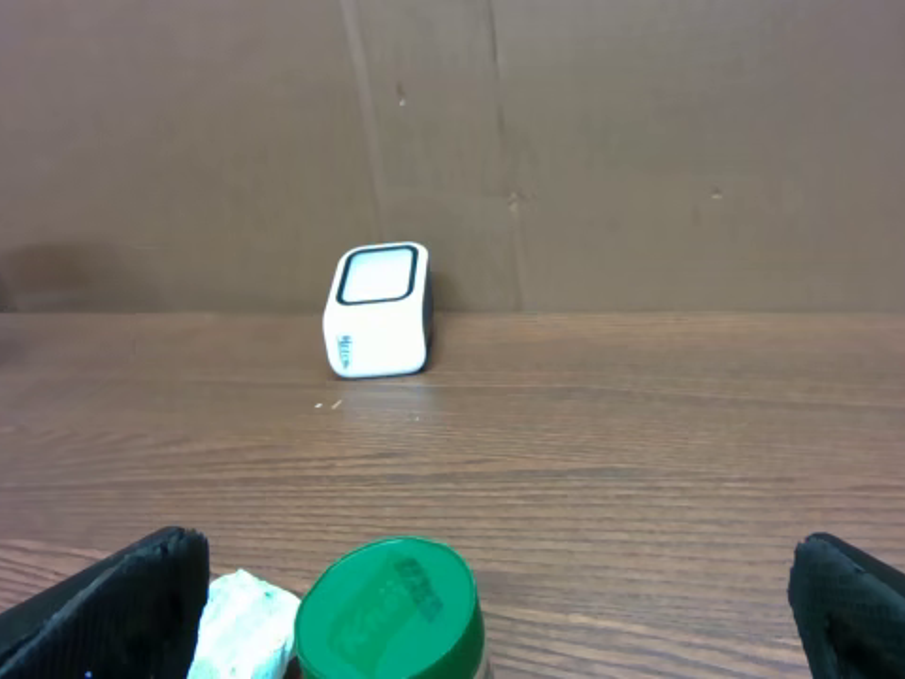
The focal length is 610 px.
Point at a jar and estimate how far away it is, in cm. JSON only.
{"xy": [387, 625], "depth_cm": 21.1}
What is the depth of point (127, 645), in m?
0.078
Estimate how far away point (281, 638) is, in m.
0.275
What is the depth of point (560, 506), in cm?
37.4
